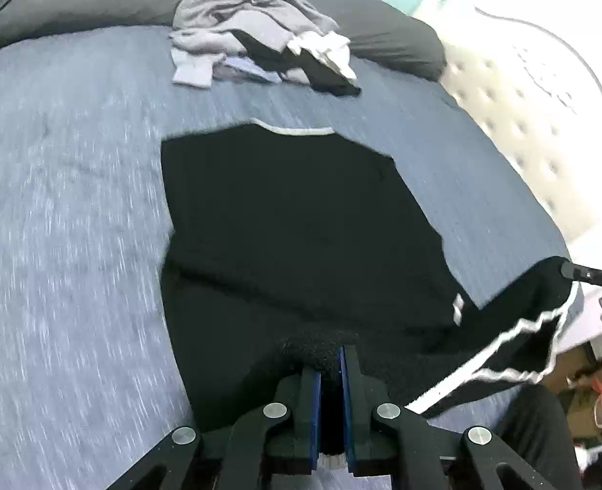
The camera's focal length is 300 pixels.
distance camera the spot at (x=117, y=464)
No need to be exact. approx. 17 cm
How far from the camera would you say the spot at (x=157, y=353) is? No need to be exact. approx. 24 cm
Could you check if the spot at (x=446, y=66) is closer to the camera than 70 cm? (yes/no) no
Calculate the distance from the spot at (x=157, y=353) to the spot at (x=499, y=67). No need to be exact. approx. 133 cm
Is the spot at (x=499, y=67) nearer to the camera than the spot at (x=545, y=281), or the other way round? the spot at (x=545, y=281)
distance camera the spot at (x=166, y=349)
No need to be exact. approx. 25 cm
